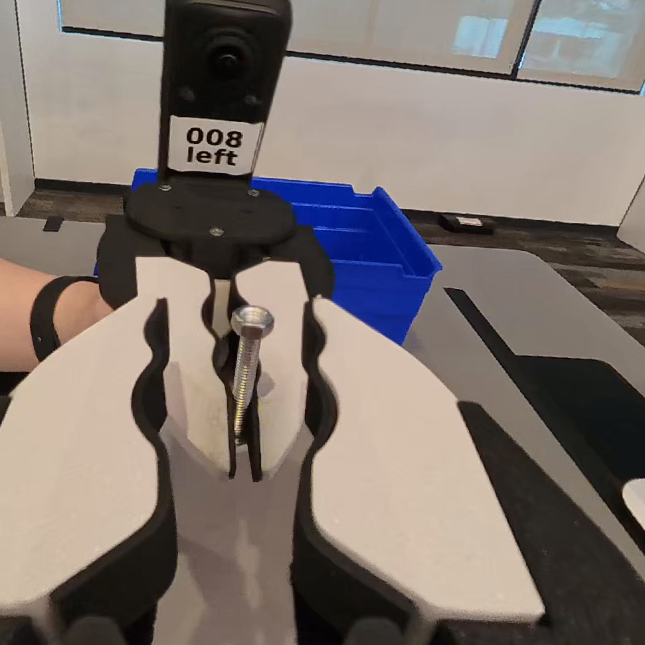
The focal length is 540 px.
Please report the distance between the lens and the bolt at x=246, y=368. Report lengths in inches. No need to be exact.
Around 6 in.
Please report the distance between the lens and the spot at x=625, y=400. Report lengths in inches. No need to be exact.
Around 21 in.
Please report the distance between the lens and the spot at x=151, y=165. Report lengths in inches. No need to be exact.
Around 108 in.
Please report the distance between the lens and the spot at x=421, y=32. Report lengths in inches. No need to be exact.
Around 110 in.
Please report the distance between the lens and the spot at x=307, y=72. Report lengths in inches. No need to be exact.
Around 106 in.
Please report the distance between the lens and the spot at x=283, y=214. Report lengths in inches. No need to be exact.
Around 9 in.
